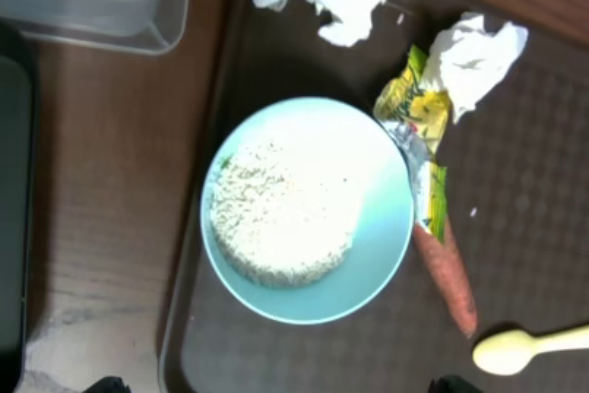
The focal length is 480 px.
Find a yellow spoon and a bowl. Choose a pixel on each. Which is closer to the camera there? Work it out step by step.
Yellow spoon: at (504, 351), depth ≈ 34.8 cm
Bowl: at (317, 117), depth ≈ 25.9 cm
Depths: 25.9 < 34.8
Closer: bowl
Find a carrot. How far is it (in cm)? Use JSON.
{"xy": [440, 254], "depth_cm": 30.5}
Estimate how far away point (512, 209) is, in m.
0.345
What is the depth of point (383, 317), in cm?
32.3
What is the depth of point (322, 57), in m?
0.291
